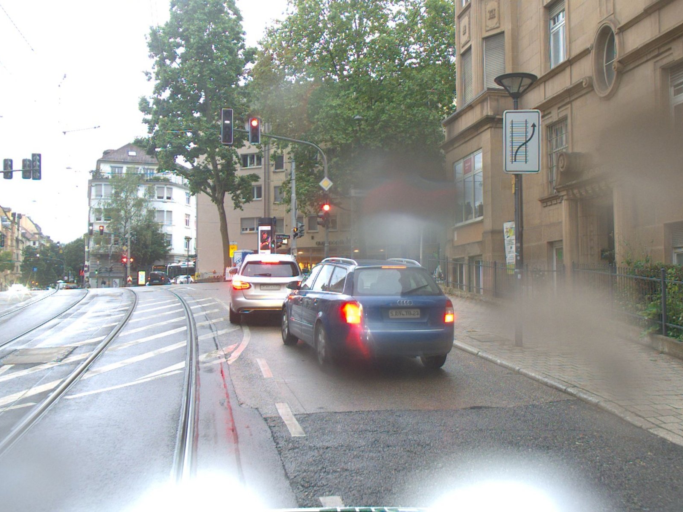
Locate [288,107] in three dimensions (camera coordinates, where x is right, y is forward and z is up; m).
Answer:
(-3.55, 46.27, 9.53)

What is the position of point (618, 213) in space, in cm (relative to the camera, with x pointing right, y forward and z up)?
(612, 1525, 89)

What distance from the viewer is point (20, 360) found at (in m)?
10.2

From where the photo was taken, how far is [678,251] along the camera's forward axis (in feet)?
47.4

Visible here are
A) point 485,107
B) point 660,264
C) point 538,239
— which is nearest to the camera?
point 660,264

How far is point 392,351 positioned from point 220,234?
61.2m

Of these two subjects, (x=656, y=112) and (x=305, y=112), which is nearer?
(x=656, y=112)

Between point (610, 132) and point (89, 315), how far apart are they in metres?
13.6

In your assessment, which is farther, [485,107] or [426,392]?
[485,107]

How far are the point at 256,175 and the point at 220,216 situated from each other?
4.77m

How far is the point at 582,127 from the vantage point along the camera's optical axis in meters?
17.9

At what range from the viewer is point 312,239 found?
6333cm

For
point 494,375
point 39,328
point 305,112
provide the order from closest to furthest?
point 494,375
point 39,328
point 305,112

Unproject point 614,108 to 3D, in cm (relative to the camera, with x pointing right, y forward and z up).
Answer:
(652, 1645, 337)

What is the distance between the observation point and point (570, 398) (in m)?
7.60

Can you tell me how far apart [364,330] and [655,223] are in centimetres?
924

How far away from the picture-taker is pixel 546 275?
19.5 m

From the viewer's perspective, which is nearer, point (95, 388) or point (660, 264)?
point (95, 388)

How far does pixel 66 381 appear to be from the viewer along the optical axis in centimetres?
839

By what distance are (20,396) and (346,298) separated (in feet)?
12.7

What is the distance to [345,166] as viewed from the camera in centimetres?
4645

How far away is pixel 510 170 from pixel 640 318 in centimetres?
353

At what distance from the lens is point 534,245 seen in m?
20.4
